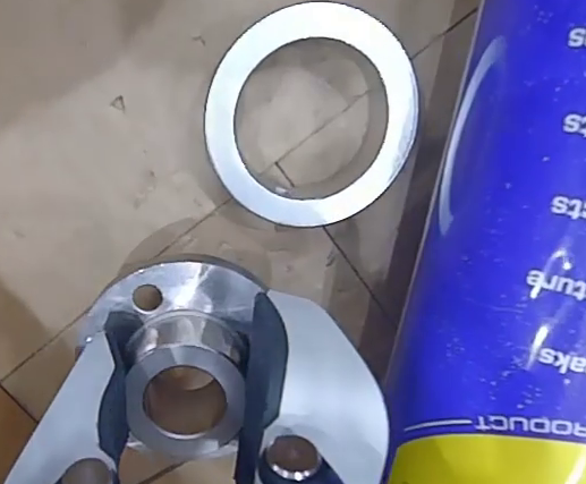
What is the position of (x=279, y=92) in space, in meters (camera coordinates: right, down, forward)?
(-0.004, -0.038, 0.149)

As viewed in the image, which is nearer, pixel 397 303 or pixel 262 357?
pixel 262 357

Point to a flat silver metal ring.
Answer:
(311, 22)

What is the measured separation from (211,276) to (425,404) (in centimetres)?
5.6

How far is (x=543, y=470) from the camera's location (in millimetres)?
107

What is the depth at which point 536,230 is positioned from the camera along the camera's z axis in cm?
10.6

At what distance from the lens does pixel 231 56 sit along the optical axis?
0.136 m

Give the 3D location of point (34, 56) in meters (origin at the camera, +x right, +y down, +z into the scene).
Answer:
(-0.068, -0.049, 0.141)

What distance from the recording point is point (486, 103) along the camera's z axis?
0.114 m

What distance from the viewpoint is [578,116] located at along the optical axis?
0.101m

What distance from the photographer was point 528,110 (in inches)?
4.21

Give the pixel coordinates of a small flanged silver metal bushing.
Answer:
(186, 289)

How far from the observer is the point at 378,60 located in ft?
0.458

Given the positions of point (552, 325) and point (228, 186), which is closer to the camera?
point (552, 325)

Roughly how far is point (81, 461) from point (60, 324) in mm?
93

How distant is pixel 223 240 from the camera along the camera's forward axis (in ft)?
0.522

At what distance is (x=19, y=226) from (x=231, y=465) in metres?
0.105

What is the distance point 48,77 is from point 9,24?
0.052 feet
